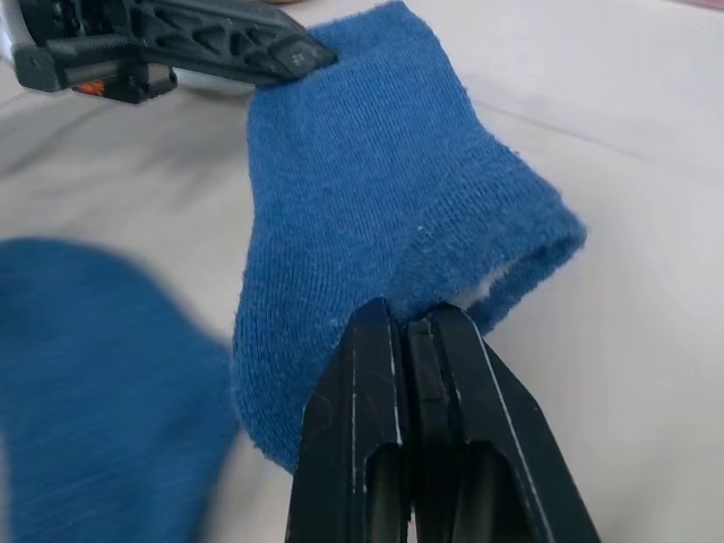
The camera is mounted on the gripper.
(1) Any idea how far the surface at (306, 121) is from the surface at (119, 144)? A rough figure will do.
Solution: A string stretched from the surface at (306, 121) to the surface at (119, 144) would measure 182 millimetres.
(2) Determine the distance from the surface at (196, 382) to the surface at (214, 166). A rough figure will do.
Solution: distance from the surface at (196, 382) to the surface at (214, 166) is roughly 135 millimetres
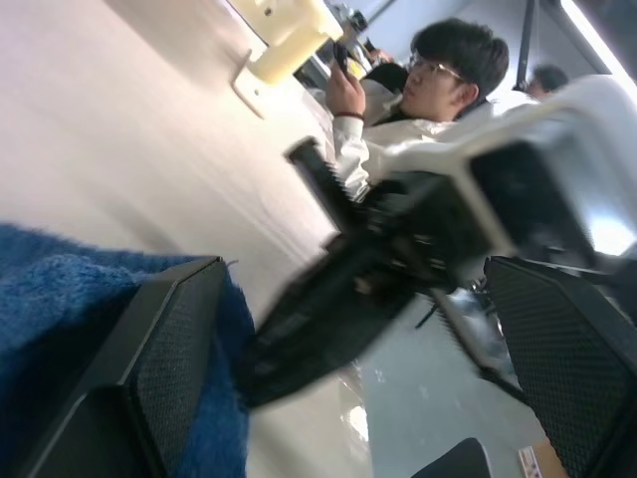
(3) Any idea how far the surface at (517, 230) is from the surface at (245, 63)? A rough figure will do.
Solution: A string stretched from the surface at (517, 230) to the surface at (245, 63) would measure 373 millimetres.
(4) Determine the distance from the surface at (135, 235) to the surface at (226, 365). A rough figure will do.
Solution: distance from the surface at (135, 235) to the surface at (226, 365) is roughly 72 millimetres
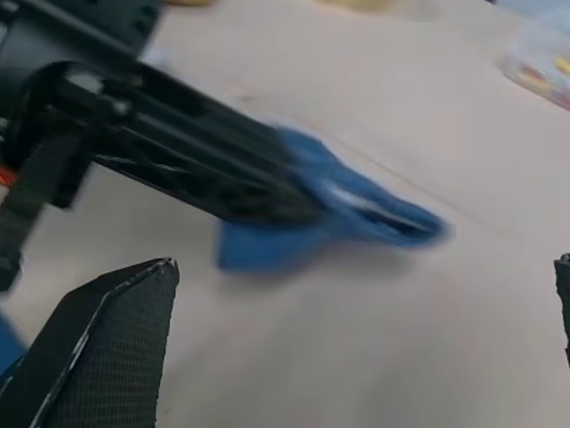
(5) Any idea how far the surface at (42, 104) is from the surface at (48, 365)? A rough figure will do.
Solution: A string stretched from the surface at (42, 104) to the surface at (48, 365) would measure 108 millimetres.
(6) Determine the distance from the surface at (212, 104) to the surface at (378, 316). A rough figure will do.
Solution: distance from the surface at (212, 104) to the surface at (378, 316) is roughly 109 millimetres
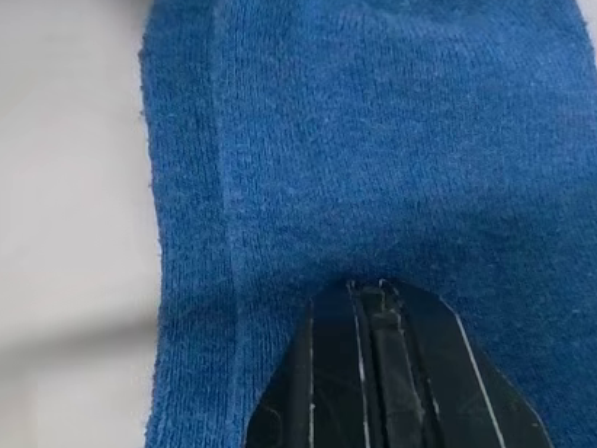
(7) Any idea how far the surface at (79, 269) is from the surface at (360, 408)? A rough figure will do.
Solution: A string stretched from the surface at (79, 269) to the surface at (360, 408) would measure 60 millimetres.
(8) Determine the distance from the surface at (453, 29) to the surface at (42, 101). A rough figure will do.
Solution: distance from the surface at (453, 29) to the surface at (42, 101) is roughly 82 millimetres
